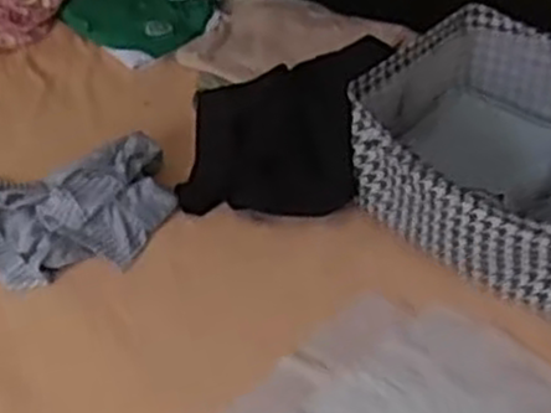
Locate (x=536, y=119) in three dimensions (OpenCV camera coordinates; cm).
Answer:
(41.2, -13.8, 154.0)

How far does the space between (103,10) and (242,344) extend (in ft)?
2.83

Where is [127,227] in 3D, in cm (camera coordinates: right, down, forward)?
(-21.2, 3.0, 134.0)

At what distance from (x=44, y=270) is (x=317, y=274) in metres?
0.38

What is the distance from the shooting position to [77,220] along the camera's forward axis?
132.8 centimetres

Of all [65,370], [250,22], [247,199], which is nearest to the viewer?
[65,370]

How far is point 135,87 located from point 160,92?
5.4 cm

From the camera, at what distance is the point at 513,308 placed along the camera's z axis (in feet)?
4.13

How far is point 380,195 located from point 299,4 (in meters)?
0.58

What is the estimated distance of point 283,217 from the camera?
137.4cm

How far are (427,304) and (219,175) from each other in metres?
0.35

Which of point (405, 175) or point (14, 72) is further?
point (14, 72)

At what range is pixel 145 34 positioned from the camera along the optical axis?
1.79 m

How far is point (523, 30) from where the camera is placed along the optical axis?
57.66 inches

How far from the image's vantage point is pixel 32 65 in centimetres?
172.1

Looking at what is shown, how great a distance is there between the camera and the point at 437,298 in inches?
50.28

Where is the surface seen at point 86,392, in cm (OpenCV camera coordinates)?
(-24.3, 23.9, 119.9)

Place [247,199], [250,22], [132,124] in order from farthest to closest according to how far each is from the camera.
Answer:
1. [250,22]
2. [132,124]
3. [247,199]

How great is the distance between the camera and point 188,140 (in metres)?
1.49

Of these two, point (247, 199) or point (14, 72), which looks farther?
point (14, 72)

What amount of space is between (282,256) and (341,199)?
4.73 inches

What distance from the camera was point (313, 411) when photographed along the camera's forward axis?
3.649 feet
